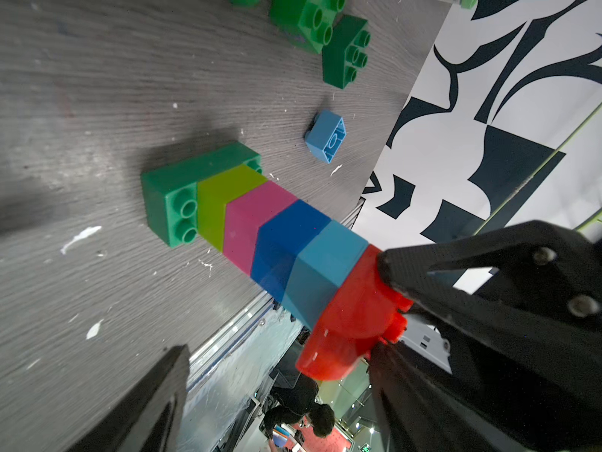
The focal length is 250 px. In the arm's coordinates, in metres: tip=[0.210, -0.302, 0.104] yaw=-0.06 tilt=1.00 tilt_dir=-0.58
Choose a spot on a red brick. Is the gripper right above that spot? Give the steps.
Red brick: at (350, 313)
Going straight down, the gripper lands at: (276, 360)
Gap right in the image ≈ 0.023 m
Gap up in the image ≈ 0.018 m
Image right, in the arm's axes = (cos(yaw), sin(yaw)) = (cos(-0.06), sin(-0.06)) = (0.998, -0.060)
Image up, in the arm's axes = (-sin(yaw), cos(yaw)) = (0.060, 0.998)
Move = gap right × image right + gap up × image up = 0.023 × (0.998, -0.060) + 0.018 × (0.060, 0.998) = (0.024, 0.017) m
New position = tip + move = (0.210, -0.302) + (0.024, 0.017) = (0.234, -0.285) m
Length of the move = √(0.024² + 0.017²) = 0.029 m
Lined up (within 0.02 m)? 0.029 ≥ 0.02, so no
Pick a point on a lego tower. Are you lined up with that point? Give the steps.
Lego tower: at (253, 222)
Going straight down, the gripper lands at: (276, 360)
Gap right in the image ≈ 0.030 m (as if seen from straight overhead; perspective puts the point's pixel left of the landing spot)
Gap up in the image ≈ 0.023 m
Image right, in the arm's axes = (cos(yaw), sin(yaw)) = (cos(-0.06), sin(-0.06)) = (0.998, -0.060)
Image up, in the arm's axes = (-sin(yaw), cos(yaw)) = (0.060, 0.998)
Move = gap right × image right + gap up × image up = 0.030 × (0.998, -0.060) + 0.023 × (0.060, 0.998) = (0.031, 0.021) m
New position = tip + move = (0.210, -0.302) + (0.031, 0.021) = (0.241, -0.281) m
Length of the move = √(0.031² + 0.021²) = 0.037 m
Lined up (within 0.02 m)? 0.037 ≥ 0.02, so no
